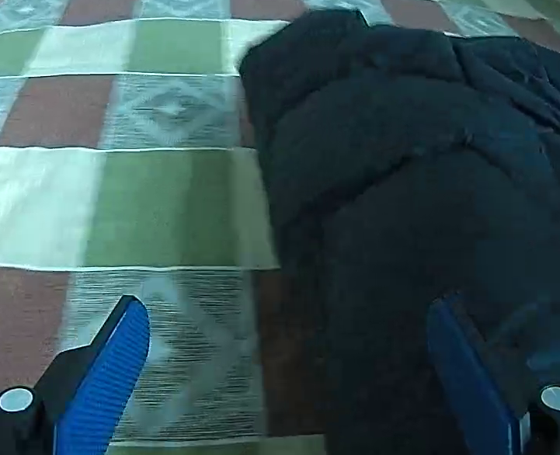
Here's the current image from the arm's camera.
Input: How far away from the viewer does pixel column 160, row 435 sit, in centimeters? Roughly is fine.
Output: about 19 cm
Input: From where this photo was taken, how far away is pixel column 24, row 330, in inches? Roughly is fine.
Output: about 9 in
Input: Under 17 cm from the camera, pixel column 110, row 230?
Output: no
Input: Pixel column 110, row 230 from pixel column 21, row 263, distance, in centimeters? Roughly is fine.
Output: about 6 cm
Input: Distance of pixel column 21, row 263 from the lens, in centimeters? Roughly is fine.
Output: about 25 cm
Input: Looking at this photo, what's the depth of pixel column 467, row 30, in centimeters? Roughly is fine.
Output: about 53 cm
